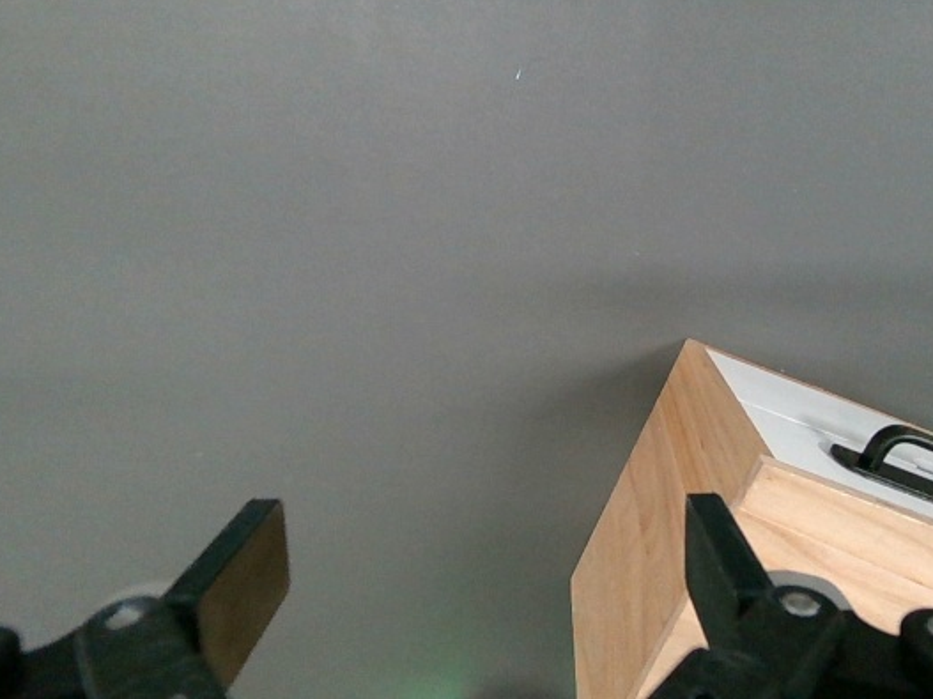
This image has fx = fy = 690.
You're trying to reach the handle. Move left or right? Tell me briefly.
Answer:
Relative to the gripper, the handle is on the right.
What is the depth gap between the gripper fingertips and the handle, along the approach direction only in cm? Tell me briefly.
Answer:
Measured along the approach axis, the fingertips are short of the handle by 25.2 cm.
